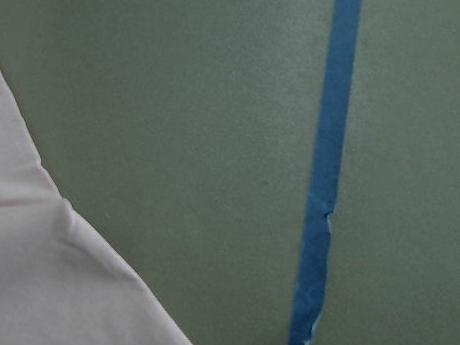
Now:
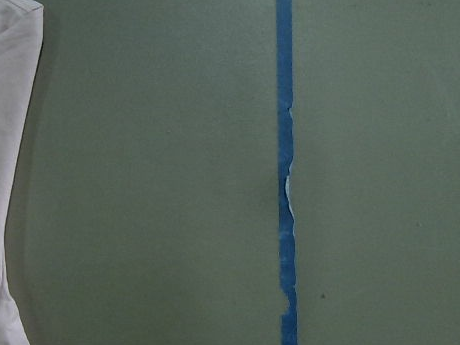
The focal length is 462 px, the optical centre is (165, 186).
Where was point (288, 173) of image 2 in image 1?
[309, 336]
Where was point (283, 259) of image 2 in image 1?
out of view
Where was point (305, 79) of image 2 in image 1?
[363, 168]
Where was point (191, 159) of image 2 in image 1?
[134, 272]
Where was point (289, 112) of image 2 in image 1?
[327, 221]
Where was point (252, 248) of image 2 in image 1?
out of view
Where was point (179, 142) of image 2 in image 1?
[119, 237]
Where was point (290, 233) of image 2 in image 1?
out of view
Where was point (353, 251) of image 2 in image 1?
out of view
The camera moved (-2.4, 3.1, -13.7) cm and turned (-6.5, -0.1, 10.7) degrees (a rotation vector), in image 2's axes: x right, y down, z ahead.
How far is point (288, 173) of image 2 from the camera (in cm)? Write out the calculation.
In image 1: (309, 336)
Lens distortion: small
With the camera's turn undone = (309, 336) rotated by (6.5, 0.1, -10.7) degrees = (326, 252)
Disparity in y = 252 - 173 = 79 px
Pixels from centre = 252 - 186 = 66 px
Depth = (focal length * move down - pixels from centre * move ahead) / disparity = (462 * 3.1 - 66 * (-13.7)) / 79 = (1432.2 - (-904.2)) / 79 = 2336.4 / 79 = 29.6 cm
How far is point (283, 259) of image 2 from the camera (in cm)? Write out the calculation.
In image 1: out of view, so can't triangulate
Depth by eye ≈ 29.4 cm
